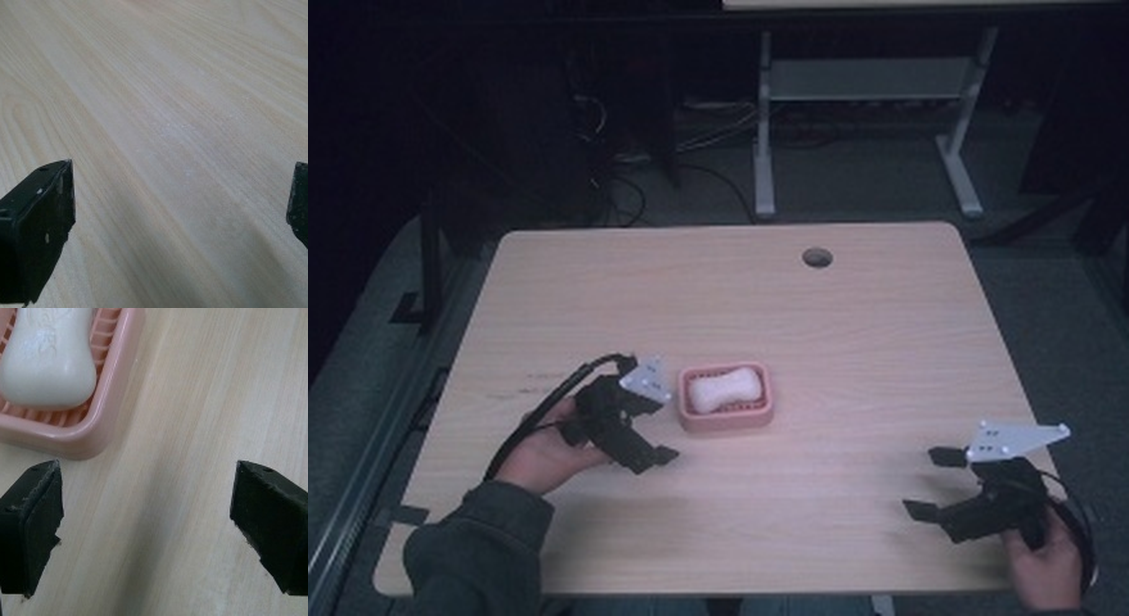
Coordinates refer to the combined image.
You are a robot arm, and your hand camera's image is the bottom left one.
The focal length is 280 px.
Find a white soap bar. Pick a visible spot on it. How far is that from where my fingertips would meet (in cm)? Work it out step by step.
Where the fingertips would meet: at (146, 480), depth ~ 11.4 cm
White soap bar: at (46, 357), depth ~ 13.1 cm
Forward = object depth - fingertip depth = 13.1 - 11.4 = 1.7 cm
Right of the fingertips ~ -4.6 cm
Down from the fingertips ~ -5.7 cm
Straight-line distance = sqrt(forward**2 + right**2 + down**2) = sqrt(1.7**2 + (-4.6)**2 + (-5.7)**2) = 7.5 cm
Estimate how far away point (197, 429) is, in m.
0.169
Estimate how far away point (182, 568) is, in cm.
15.2
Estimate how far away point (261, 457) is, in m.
0.164
